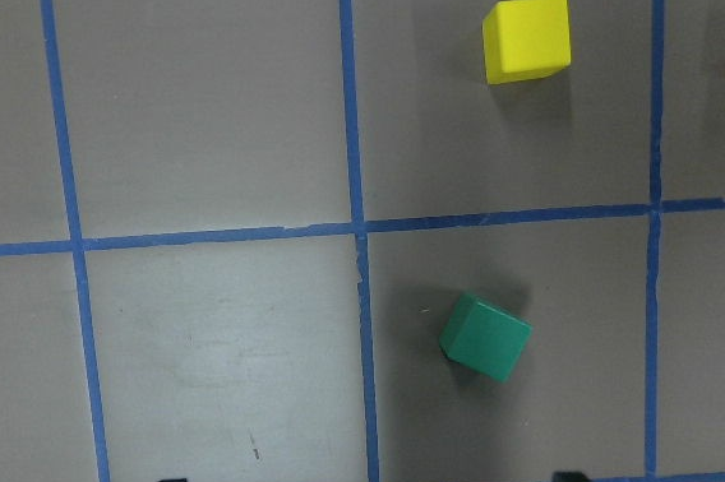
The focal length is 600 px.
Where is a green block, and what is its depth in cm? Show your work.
Position in the image: (485, 338)
Edge pixels: (449, 320), (519, 355)
Size in pixels = √((519 - 449)² + (355 - 320)²) = 78 px
True size ≈ 6.1 cm
Depth = focal length · true size / size in pixels = 600 · 6.1 / 78 = 46.9 cm
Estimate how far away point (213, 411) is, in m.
0.54
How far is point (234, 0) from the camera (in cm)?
46.5
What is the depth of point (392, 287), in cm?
51.1
